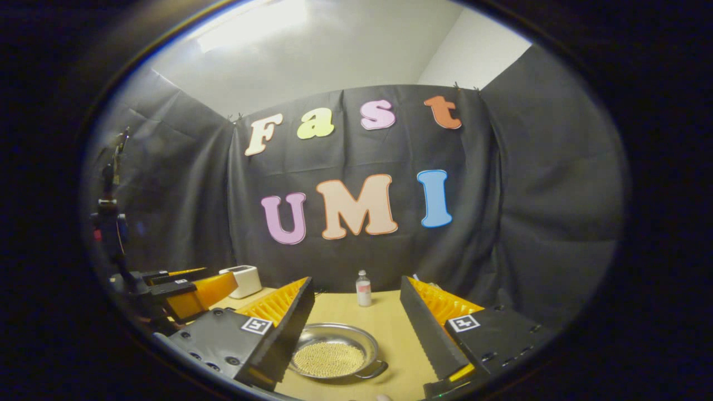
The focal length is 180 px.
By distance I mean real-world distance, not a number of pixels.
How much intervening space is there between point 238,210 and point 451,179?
1.223 metres

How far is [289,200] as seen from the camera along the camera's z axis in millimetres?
904

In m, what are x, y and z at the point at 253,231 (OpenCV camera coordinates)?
(-0.593, 0.168, 0.900)

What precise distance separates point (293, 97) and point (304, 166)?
1233 mm

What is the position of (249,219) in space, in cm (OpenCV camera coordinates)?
(-61.7, 8.9, 90.6)

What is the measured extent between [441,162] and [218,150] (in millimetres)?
1305

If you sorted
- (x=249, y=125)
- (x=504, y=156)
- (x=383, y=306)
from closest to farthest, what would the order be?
(x=383, y=306), (x=504, y=156), (x=249, y=125)

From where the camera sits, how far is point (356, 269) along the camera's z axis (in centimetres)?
83.2

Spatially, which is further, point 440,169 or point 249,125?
point 249,125

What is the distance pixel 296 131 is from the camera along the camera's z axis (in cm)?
95.4

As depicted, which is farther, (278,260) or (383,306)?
(278,260)

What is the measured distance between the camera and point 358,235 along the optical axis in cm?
85.0

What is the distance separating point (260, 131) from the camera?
0.955 metres

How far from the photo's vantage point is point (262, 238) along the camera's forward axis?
893mm

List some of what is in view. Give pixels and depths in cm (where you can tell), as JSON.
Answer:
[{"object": "loop handle", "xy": [377, 370]}, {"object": "pot", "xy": [365, 341], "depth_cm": 35.2}]

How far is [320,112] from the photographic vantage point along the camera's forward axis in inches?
37.73

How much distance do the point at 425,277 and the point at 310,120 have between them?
3.890ft

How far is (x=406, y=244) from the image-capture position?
2.709 ft
